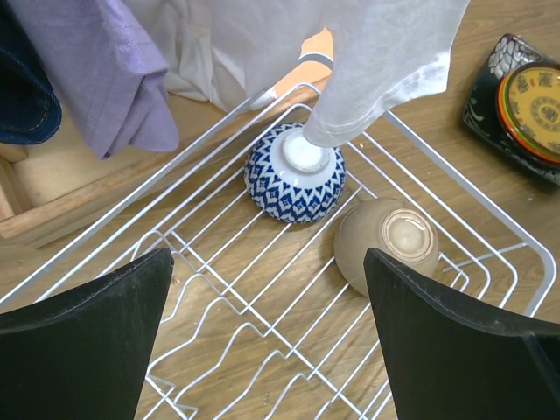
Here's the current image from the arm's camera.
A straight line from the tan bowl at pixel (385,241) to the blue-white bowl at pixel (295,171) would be 11 cm long.
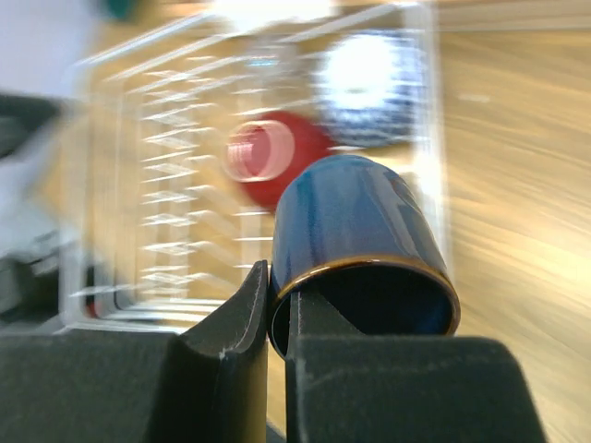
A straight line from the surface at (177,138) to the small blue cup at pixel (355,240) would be 45 cm long.
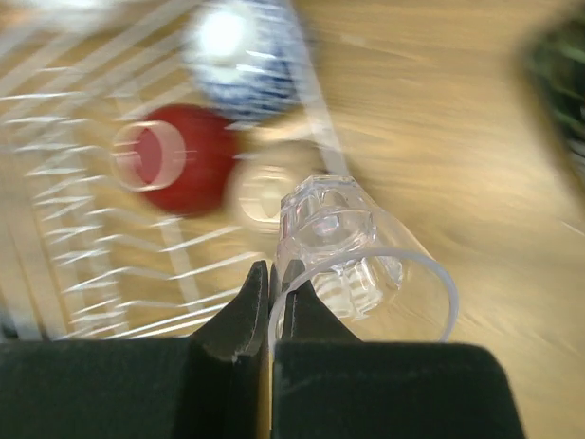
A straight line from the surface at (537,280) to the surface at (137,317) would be 42 cm long.
